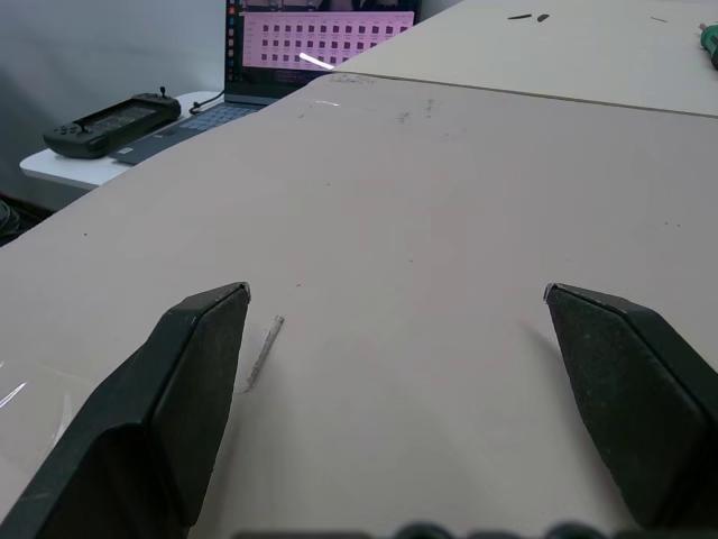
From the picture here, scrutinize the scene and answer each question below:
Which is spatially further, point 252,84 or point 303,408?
point 252,84

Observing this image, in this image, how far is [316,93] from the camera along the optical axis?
30.6cm

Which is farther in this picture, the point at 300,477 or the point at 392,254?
the point at 392,254

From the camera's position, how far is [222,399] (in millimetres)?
84

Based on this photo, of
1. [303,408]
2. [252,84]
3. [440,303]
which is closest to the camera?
[303,408]

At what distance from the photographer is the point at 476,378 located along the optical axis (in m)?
0.111

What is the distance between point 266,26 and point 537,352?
2.613 ft

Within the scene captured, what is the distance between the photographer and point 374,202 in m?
0.180

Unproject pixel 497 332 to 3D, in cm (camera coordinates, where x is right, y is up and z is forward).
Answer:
(3.8, -1.7, 12.2)

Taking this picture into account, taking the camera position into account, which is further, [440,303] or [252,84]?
[252,84]

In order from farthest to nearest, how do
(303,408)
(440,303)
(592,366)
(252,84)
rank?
(252,84) > (440,303) > (303,408) > (592,366)

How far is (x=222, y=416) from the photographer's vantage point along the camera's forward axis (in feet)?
0.275

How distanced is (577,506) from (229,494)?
6.9 cm

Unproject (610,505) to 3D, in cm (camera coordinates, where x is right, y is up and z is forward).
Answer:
(4.9, -4.6, 8.5)

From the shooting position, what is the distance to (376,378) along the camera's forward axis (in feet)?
0.368

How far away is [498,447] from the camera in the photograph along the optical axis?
0.096 m

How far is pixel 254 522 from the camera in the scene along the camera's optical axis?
0.279 ft

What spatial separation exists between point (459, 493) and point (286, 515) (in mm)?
35

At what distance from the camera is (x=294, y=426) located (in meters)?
0.102

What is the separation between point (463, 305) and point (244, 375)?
0.065 m

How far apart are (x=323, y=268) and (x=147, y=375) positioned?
0.088 metres

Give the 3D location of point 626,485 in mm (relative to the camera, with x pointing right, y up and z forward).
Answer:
(44, -36, 73)

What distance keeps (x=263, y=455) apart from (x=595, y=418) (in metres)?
0.068
